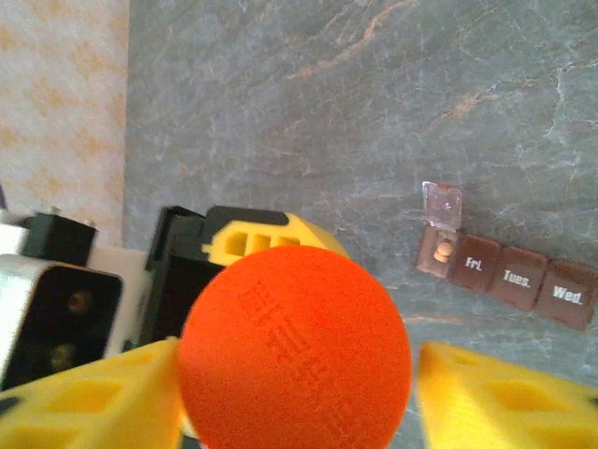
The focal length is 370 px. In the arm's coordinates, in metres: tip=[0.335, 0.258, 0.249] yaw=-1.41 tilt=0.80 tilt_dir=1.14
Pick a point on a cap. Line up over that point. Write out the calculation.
Cap: pixel (294, 346)
Going straight down, the gripper lands at: (304, 358)
Error right in the picture ≈ 0.010 m (measured parallel to the ground, though from here the point appears left of the landing spot)
Error up in the picture ≈ 0.010 m
Picture right, in the arm's axes = (cos(yaw), sin(yaw)) = (cos(-1.41), sin(-1.41)) = (0.160, -0.987)
Picture up, in the arm's axes = (-sin(yaw), cos(yaw)) = (0.987, 0.160)
Move = error right · picture right + error up · picture up = 0.010 · (0.160, -0.987) + 0.010 · (0.987, 0.160) = (0.011, -0.008) m
Goal = tip + move = (0.335, 0.258) + (0.011, -0.008) = (0.346, 0.250) m
Length of the move = √(0.011² + (-0.008)²) = 0.014 m
Lined up before the move (within 0.02 m)? 0.014 < 0.02, so yes
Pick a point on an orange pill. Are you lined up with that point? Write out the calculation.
Orange pill: pixel (442, 252)
Going straight down, the gripper lands at: (304, 358)
Error right in the picture ≈ -0.040 m (measured parallel to the ground, though from here the point appears right of the landing spot)
Error up in the picture ≈ 0.002 m
Picture right, in the arm's axes = (cos(yaw), sin(yaw)) = (cos(-1.41), sin(-1.41)) = (0.160, -0.987)
Picture up, in the arm's axes = (-sin(yaw), cos(yaw)) = (0.987, 0.160)
Move = error right · picture right + error up · picture up = -0.040 · (0.160, -0.987) + 0.002 · (0.987, 0.160) = (-0.004, 0.040) m
Goal = tip + move = (0.335, 0.258) + (-0.004, 0.040) = (0.331, 0.298) m
Length of the move = √((-0.004)² + 0.040²) = 0.040 m
Lined up (within 0.02 m)? 0.040 ≥ 0.02, so no
